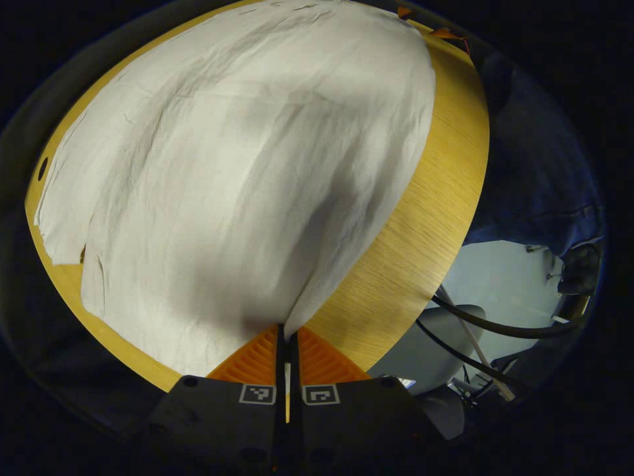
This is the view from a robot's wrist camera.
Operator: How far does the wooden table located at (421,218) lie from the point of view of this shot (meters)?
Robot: 0.125 m
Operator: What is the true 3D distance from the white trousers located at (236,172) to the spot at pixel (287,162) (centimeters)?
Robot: 3.2 cm
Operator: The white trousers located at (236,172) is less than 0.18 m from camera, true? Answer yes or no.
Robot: yes
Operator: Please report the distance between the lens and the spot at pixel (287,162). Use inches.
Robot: 4.6 in
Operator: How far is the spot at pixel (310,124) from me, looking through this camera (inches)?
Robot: 4.6 in
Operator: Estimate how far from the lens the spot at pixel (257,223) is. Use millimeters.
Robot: 121 mm
